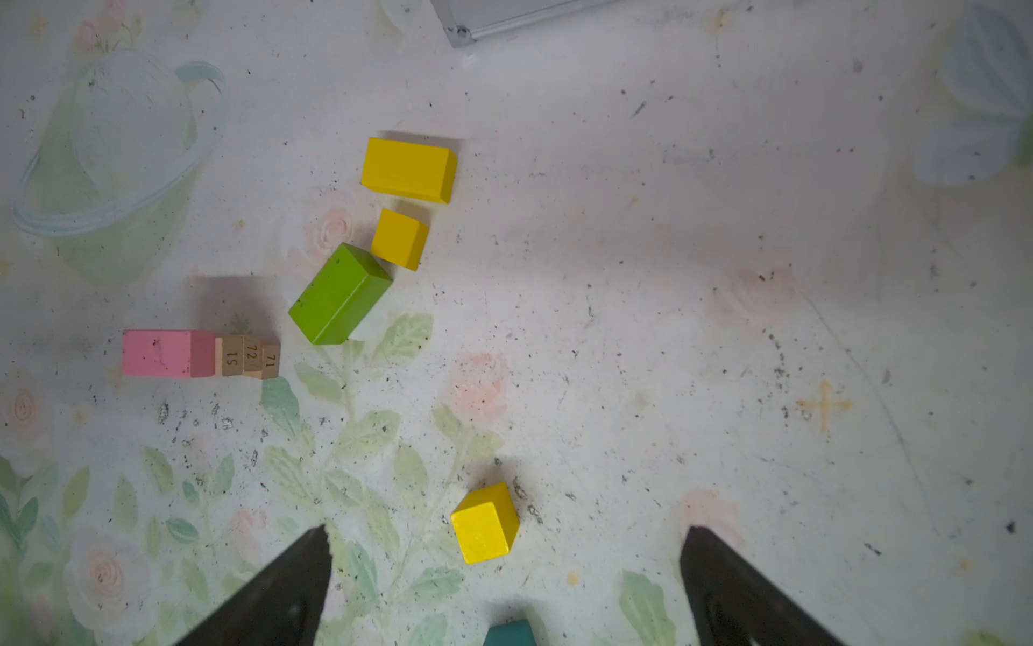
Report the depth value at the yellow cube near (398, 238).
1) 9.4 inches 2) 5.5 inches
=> 1
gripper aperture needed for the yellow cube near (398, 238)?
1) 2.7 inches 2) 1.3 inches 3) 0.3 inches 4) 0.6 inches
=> 2
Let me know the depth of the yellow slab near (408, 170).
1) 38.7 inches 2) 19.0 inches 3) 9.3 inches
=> 3
